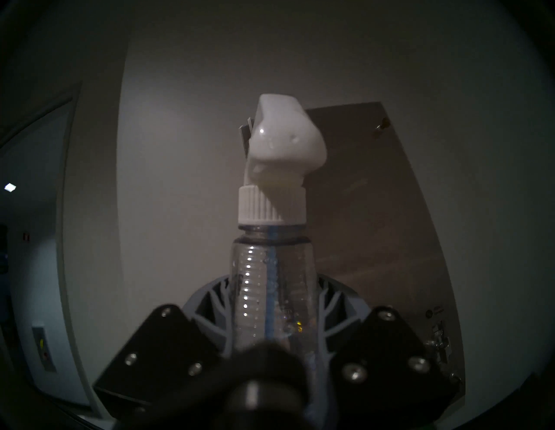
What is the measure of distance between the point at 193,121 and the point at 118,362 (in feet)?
1.645

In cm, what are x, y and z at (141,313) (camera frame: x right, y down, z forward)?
(-25.3, 18.3, 35.9)

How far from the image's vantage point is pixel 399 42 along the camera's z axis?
1.868ft

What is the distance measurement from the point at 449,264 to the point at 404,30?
0.789 meters

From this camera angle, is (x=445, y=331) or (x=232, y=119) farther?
(x=232, y=119)

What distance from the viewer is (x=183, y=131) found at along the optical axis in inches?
17.75

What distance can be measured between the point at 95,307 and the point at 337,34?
3.231 ft

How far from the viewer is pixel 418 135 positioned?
0.492 metres

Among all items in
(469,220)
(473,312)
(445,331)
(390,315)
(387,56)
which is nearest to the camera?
(390,315)

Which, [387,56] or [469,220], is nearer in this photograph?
[469,220]

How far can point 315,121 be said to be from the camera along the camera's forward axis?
0.413m

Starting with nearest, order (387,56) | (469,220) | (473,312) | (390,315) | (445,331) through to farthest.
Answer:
(390,315) → (445,331) → (473,312) → (469,220) → (387,56)

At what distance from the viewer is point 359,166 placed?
1.300 feet

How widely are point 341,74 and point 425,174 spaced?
33.3cm

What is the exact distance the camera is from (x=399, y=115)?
19.60 inches

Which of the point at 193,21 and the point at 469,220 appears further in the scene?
the point at 193,21

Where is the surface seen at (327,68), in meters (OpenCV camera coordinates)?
(0.134, -0.389, 0.515)

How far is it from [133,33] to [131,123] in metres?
0.424

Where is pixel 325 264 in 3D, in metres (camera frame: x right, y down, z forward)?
(0.081, 0.081, 0.350)

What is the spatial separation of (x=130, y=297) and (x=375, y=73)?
0.795 meters

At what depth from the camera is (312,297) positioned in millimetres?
96

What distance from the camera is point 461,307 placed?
15.61 inches

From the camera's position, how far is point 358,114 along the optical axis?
1.394 ft
